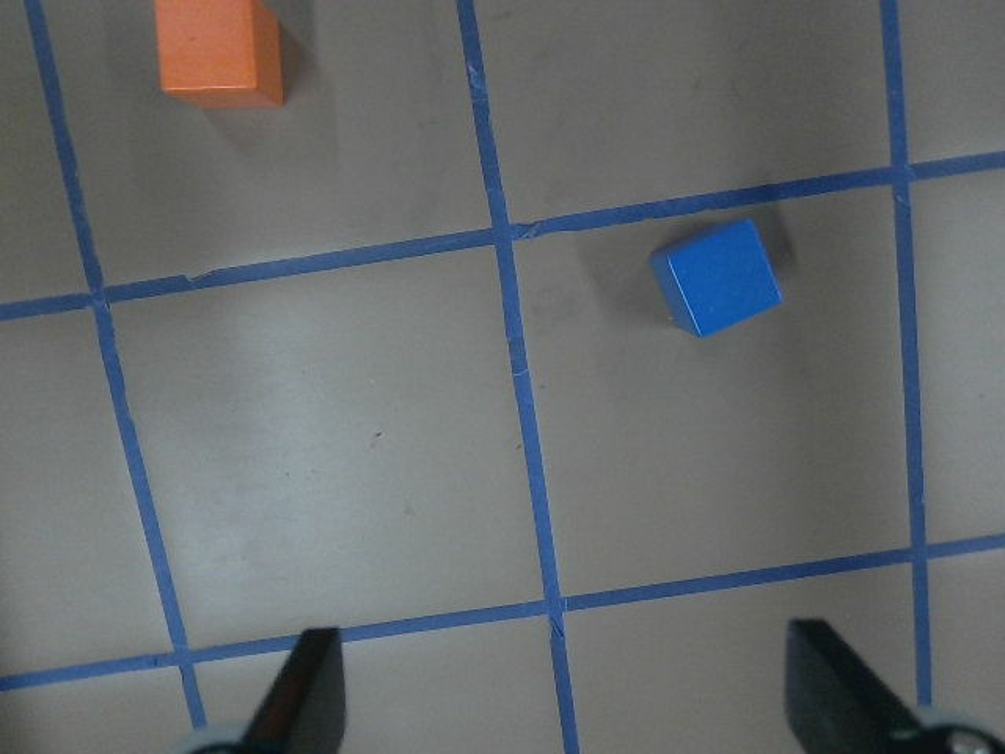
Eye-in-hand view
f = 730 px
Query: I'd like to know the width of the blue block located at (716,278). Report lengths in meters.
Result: Approximately 0.060 m.
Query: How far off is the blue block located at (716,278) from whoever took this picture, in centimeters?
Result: Approximately 39.0 cm.
